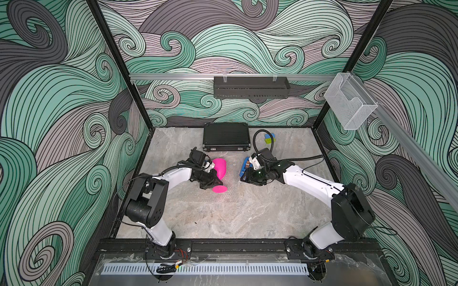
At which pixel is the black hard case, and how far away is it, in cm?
(214, 139), 110.7 cm
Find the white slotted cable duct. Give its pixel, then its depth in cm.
(184, 269), 71.1 cm
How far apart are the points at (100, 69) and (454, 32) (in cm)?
128.1
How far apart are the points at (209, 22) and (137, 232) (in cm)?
102.5
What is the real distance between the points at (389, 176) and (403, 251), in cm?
28.3
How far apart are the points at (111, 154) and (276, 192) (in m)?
0.867
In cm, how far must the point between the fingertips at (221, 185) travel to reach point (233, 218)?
17.0
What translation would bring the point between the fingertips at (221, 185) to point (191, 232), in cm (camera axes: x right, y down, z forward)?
-13.8, 19.6, -8.5
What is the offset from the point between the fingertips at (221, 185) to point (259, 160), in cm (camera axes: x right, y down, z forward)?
15.8, -14.4, -17.2
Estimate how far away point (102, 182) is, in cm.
80.4
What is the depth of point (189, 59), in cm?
92.1
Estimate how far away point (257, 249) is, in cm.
76.1
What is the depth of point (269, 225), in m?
0.819
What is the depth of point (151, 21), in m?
0.789
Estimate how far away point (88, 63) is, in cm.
72.1
